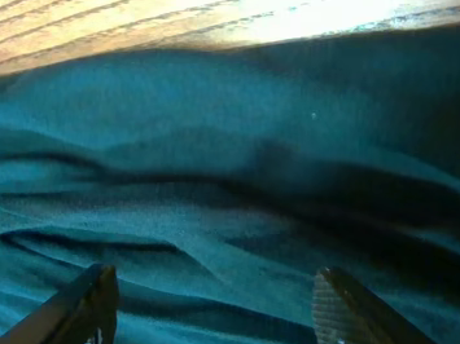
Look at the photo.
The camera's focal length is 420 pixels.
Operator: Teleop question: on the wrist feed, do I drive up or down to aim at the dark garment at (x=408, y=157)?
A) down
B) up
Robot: B
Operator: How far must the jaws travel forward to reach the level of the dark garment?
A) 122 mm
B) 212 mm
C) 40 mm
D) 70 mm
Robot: C
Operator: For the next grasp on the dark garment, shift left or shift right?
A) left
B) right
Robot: B
